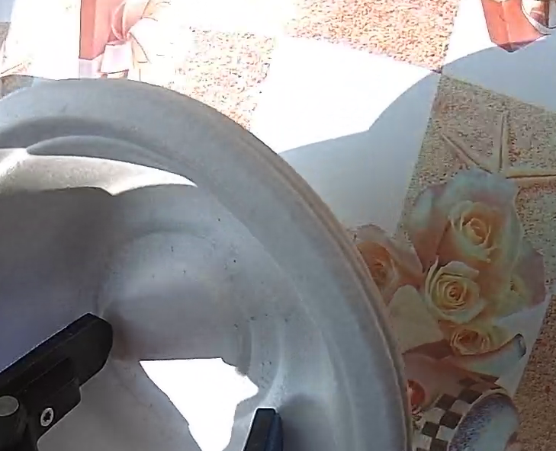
The range from the camera to the spot at x=188, y=427 is sixteen centimetres.
A straight line from the spot at x=284, y=402 to the spot at x=48, y=164 would be ten centimetres long.
The depth at the spot at x=284, y=402 is thirteen centimetres.
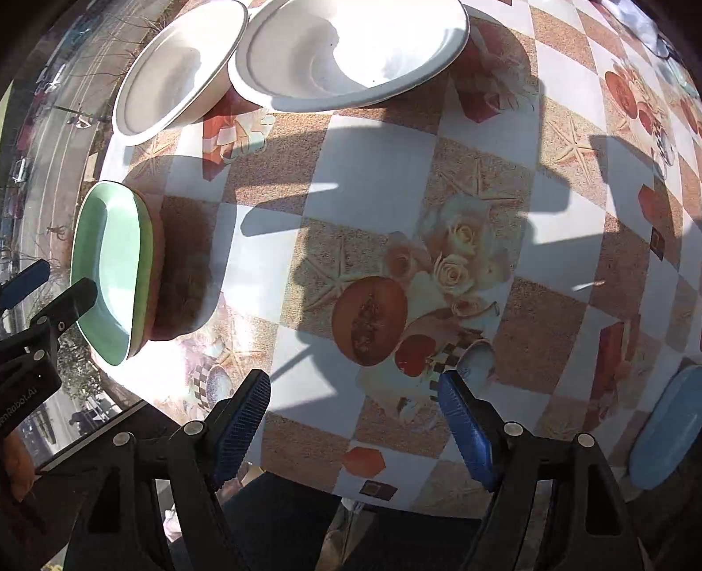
The range from the camera to the spot at x=191, y=127 is seventeen centimetres.
A straight line from the spot at x=214, y=217 to the spot at x=291, y=203 would be six centimetres long.
The depth at the spot at x=317, y=270 is seventeen centimetres.
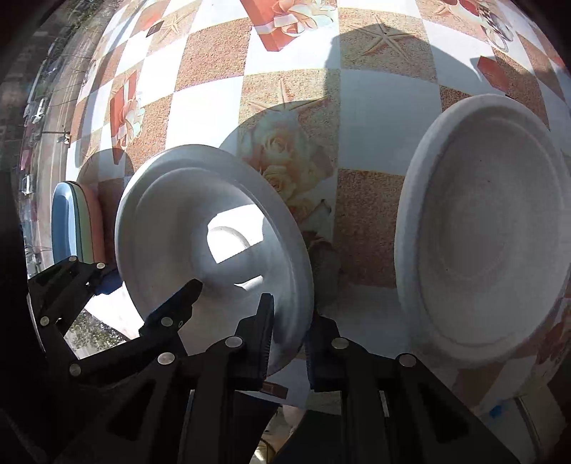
The range from the camera to the spot at x=350, y=68 is eleven centimetres.
A straight line from the spot at x=398, y=73 to the spot at x=290, y=327 would be seventeen centimetres long.
The depth at the spot at x=282, y=373 is eighteen centimetres.
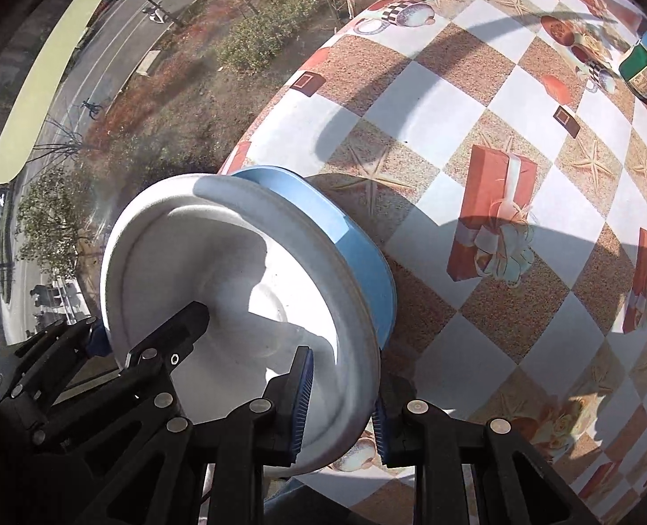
The range from the camera to the spot at x=479, y=377 is eighteen centimetres.
A straight line from the spot at x=563, y=318 to the spot at x=529, y=268 would be six centimetres long.
The depth at the spot at x=529, y=268 is seventeen centimetres.
